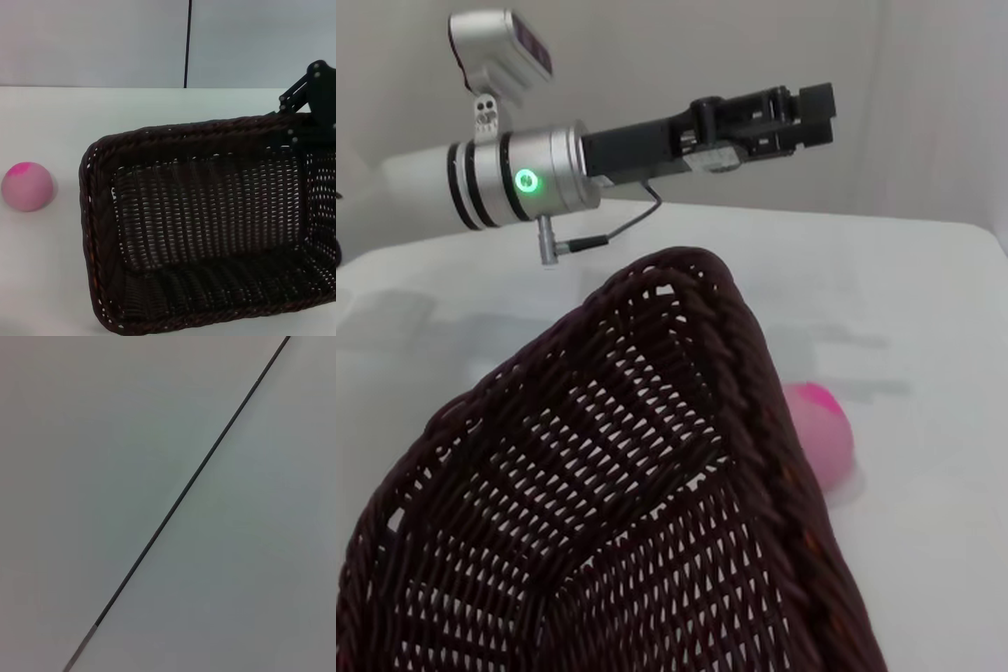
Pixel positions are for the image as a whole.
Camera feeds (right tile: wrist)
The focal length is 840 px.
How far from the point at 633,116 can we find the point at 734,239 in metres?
0.207

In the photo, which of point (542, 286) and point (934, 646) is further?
point (542, 286)

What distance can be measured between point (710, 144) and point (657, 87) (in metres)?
0.403

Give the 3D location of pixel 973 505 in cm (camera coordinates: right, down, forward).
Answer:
(18.3, 10.3, 52.7)

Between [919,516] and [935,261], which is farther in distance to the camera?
[935,261]

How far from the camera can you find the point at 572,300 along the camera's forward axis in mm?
725

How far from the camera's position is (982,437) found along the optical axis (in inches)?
22.81

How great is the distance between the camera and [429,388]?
0.620 m

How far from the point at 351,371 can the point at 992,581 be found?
1.512ft

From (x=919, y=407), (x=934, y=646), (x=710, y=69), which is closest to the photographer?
(x=934, y=646)

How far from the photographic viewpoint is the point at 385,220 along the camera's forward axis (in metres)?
0.556

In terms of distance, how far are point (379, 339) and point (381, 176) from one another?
165 millimetres

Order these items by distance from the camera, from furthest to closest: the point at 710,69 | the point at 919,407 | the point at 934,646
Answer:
the point at 710,69, the point at 919,407, the point at 934,646

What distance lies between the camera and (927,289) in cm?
74.0

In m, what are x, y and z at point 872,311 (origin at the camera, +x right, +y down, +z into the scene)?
(0.165, -0.020, 0.705)

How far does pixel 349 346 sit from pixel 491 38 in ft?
0.904

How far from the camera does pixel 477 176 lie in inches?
21.27

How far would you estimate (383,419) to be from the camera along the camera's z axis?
592 mm

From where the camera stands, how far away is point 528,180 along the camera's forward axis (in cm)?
53.9

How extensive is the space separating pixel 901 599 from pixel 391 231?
1.277 ft

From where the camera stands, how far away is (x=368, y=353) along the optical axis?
656 millimetres

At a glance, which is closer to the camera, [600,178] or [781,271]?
[600,178]

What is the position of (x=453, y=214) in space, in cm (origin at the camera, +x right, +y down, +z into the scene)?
(-14.4, -8.0, 55.6)
